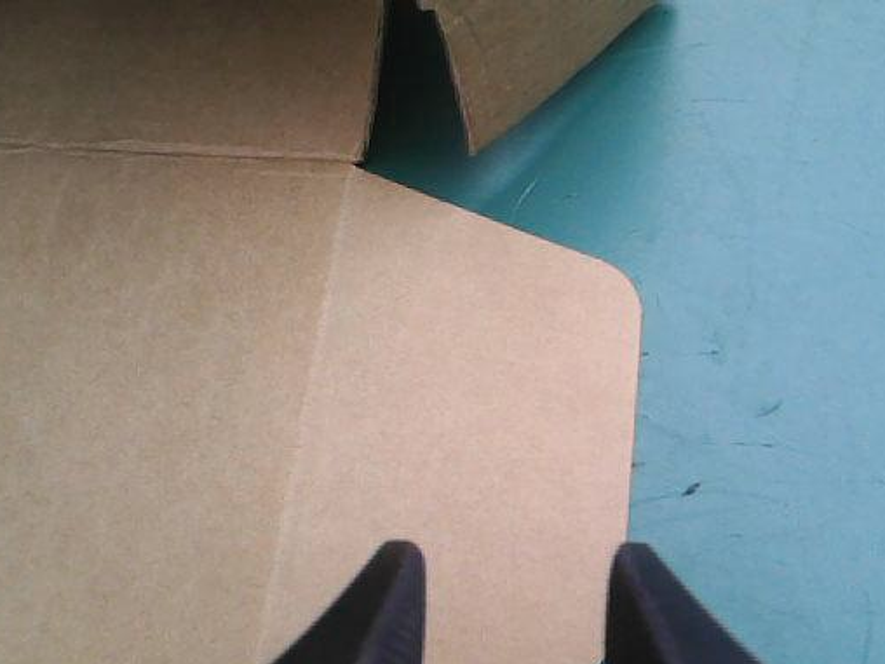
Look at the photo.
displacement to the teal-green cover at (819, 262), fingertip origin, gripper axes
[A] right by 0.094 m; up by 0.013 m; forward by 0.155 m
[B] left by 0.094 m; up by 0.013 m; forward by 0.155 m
A
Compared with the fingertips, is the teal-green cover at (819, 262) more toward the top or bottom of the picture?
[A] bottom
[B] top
B
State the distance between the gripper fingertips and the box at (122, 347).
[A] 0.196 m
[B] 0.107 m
A
